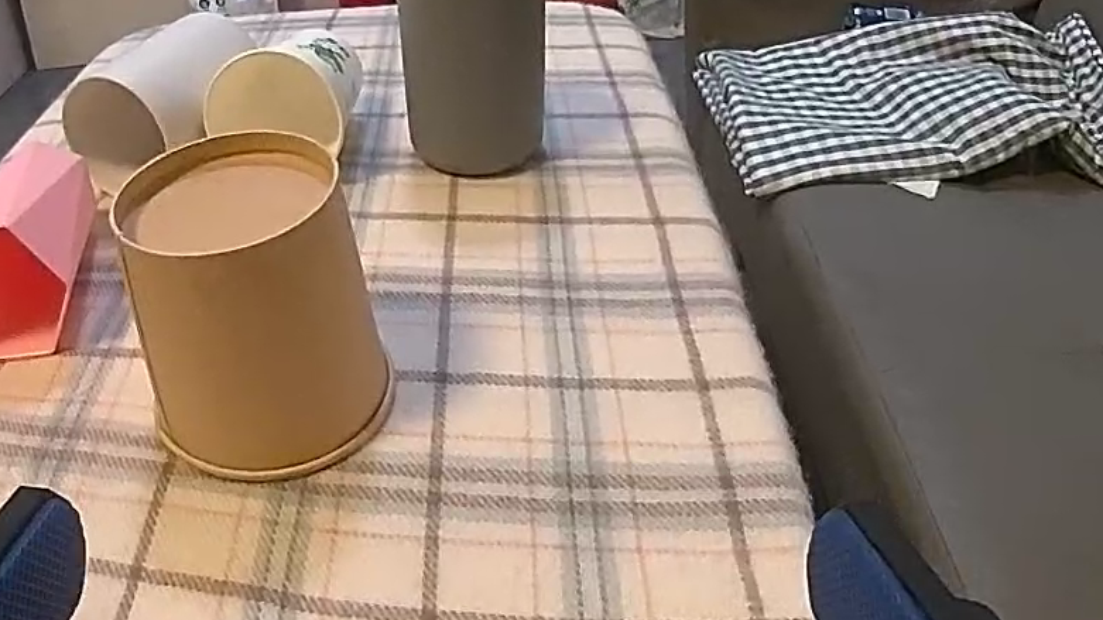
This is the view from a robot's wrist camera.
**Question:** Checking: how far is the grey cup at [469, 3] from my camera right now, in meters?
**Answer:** 0.375

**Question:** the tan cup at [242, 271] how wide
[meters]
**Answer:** 0.073

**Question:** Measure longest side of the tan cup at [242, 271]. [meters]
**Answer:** 0.119

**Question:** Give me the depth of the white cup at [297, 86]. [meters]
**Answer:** 0.411

